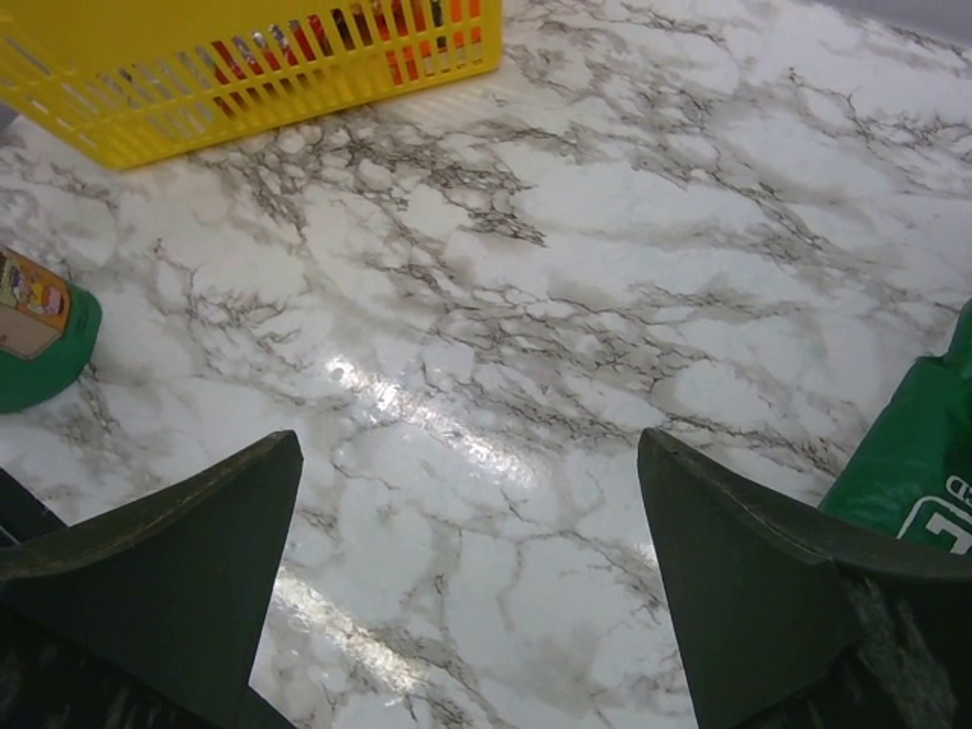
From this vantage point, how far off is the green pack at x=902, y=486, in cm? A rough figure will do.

33 centimeters

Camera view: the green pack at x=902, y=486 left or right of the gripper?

right

